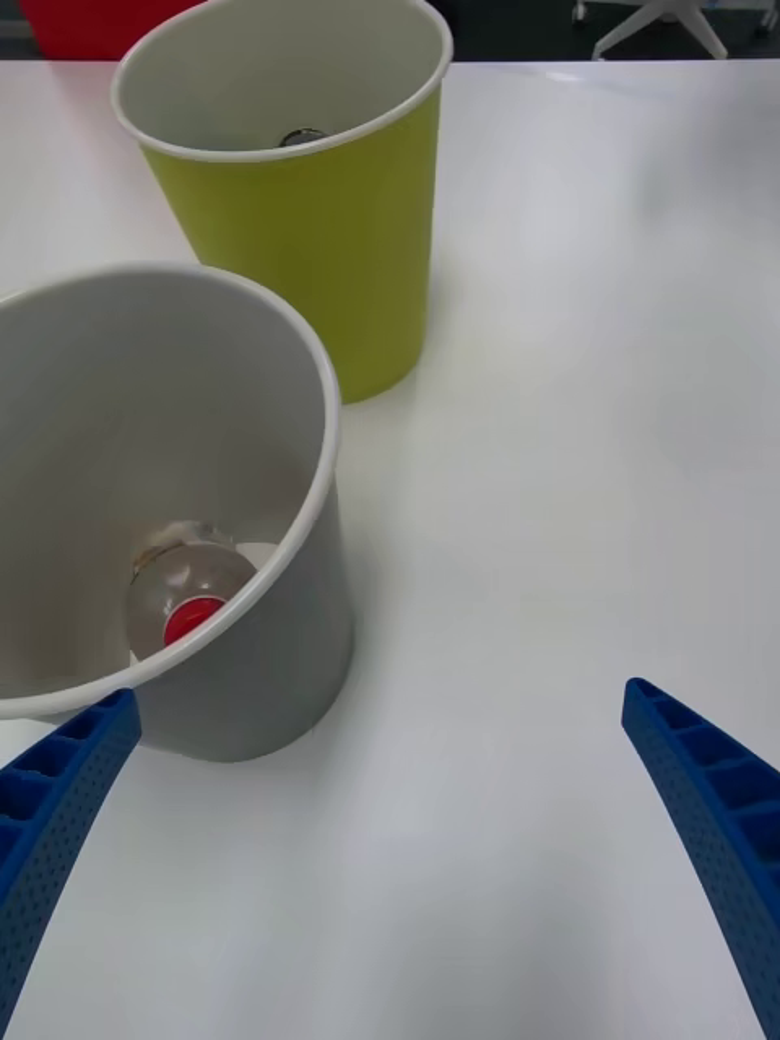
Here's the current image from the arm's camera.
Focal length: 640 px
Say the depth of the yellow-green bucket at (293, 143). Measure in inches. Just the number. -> 19.1
